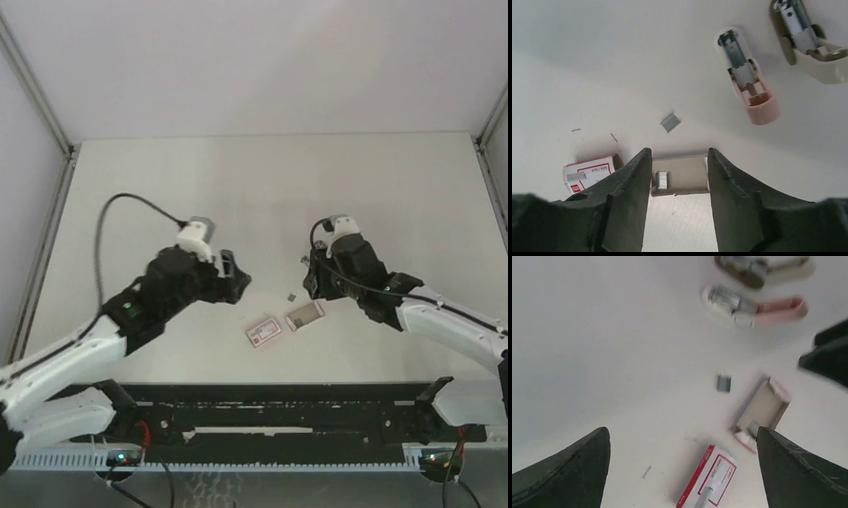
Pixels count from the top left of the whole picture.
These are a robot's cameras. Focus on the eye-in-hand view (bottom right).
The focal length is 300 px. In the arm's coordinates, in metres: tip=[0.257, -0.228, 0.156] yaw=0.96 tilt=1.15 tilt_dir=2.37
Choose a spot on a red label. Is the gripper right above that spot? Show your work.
Red label: at (708, 485)
Spot straight below the gripper: (631, 454)
Gap right in the picture ≈ 0.069 m
Gap up in the picture ≈ -0.029 m
Picture right, in the arm's axes = (cos(yaw), sin(yaw)) = (cos(0.96), sin(0.96)) = (0.574, 0.819)
Picture up, in the arm's axes = (-sin(yaw), cos(yaw)) = (-0.819, 0.574)
Move = gap right × picture right + gap up × picture up = 0.069 × (0.574, 0.819) + (-0.029) × (-0.819, 0.574) = (0.063, 0.040) m
New position = tip + move = (0.257, -0.228) + (0.063, 0.040) = (0.320, -0.188) m
Length of the move = √(0.063² + 0.040²) = 0.075 m
Lined up (within 0.02 m)? 0.075 ≥ 0.02, so no
